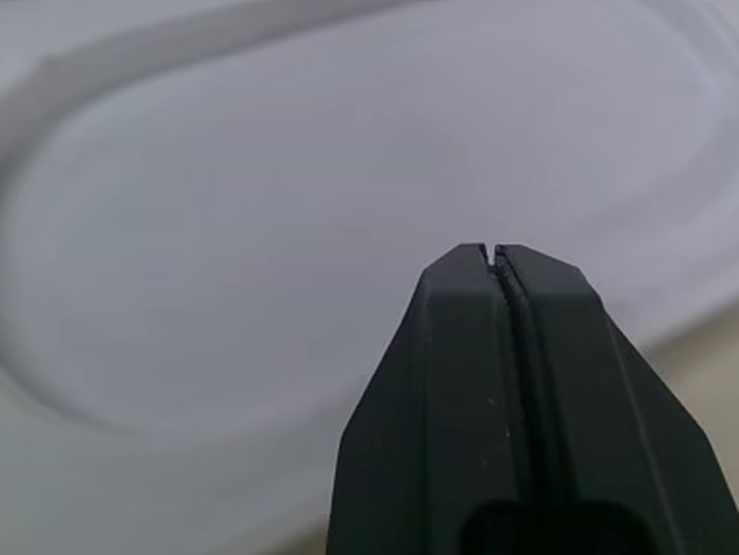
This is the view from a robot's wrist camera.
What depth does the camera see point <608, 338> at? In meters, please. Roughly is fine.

Along the camera's viewing axis, point <608, 338> is 0.07 meters out.

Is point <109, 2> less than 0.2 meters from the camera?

yes

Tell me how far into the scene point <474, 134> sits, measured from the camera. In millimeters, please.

The z-distance from the camera to point <474, 134> is 120 millimeters.

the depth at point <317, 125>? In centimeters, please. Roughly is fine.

From the viewpoint of this photo, point <317, 125> is 12 centimeters away.

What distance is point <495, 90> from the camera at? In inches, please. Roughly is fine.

Relative to the camera, point <495, 90> sits at a depth of 5 inches.

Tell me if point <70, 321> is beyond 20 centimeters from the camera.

no

